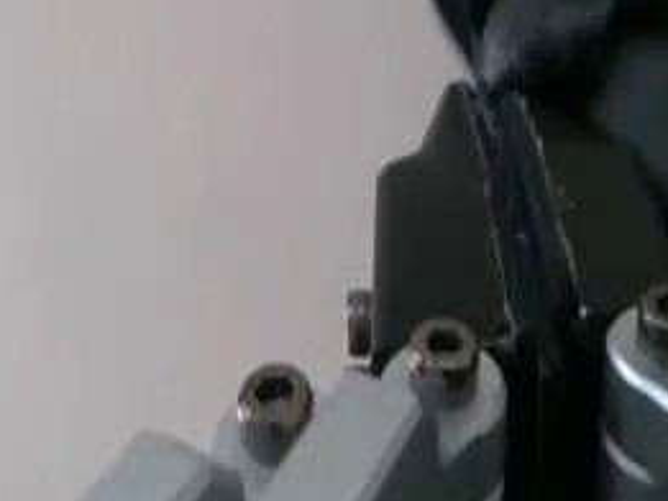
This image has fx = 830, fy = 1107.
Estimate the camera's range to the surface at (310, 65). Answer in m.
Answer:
0.254 m.
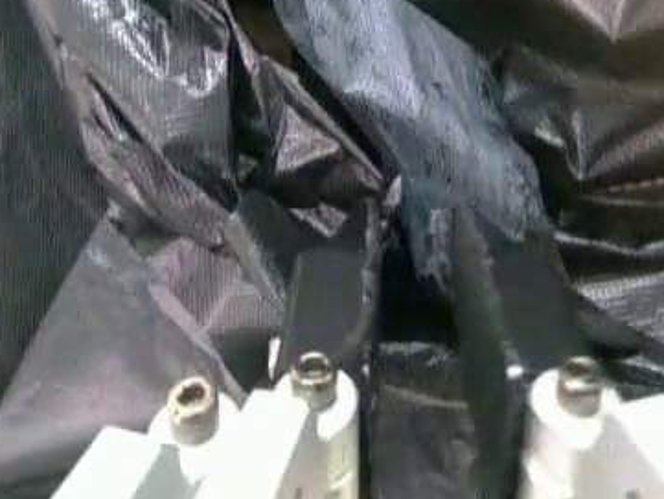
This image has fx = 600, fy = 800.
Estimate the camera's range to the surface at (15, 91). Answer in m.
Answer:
0.233 m.
